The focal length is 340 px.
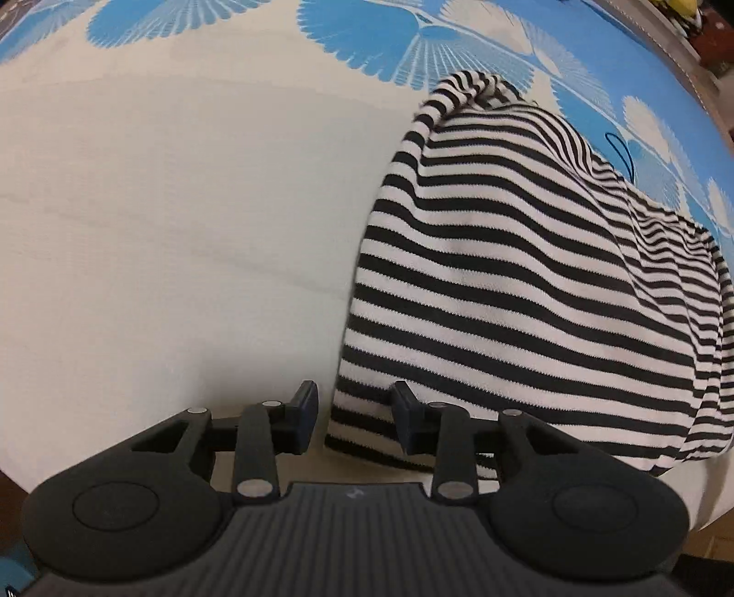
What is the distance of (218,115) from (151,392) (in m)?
0.202

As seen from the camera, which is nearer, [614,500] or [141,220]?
[614,500]

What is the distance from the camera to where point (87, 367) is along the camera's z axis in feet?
0.544

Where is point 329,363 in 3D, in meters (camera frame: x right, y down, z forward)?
(-0.017, 0.032, 0.194)

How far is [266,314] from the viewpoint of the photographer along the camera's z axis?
194 millimetres

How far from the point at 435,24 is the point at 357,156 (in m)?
0.244

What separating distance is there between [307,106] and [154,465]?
25.4cm

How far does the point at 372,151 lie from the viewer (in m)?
0.229

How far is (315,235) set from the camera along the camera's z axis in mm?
208

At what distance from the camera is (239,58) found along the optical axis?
0.230 m

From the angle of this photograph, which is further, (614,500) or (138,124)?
(138,124)

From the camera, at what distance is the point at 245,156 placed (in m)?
0.212

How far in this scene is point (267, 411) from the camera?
0.329 feet

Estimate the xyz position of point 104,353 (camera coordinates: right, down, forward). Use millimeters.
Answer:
(-160, 29, 170)

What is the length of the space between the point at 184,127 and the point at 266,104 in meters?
0.066

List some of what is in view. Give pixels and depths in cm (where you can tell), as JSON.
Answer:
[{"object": "thin dark cord", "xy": [621, 153]}, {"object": "cream sheet", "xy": [160, 229], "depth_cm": 19.2}, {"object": "black-and-white striped garment", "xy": [527, 285]}]

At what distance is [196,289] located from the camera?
18.9 cm

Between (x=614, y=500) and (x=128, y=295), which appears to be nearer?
(x=614, y=500)
